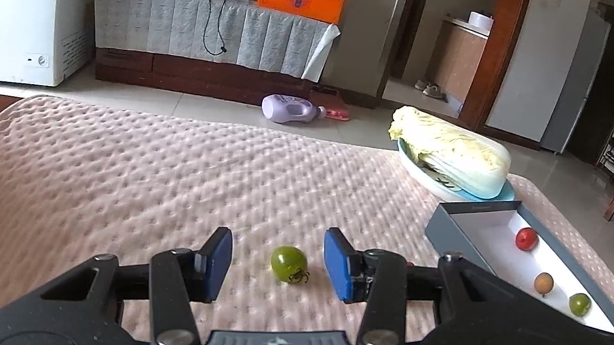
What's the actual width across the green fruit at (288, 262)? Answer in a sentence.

I'd say 2.8 cm.

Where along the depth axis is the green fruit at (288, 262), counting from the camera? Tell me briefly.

Estimated at 26.1 cm.

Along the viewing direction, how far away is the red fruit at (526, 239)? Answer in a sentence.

It's 35.5 cm away.

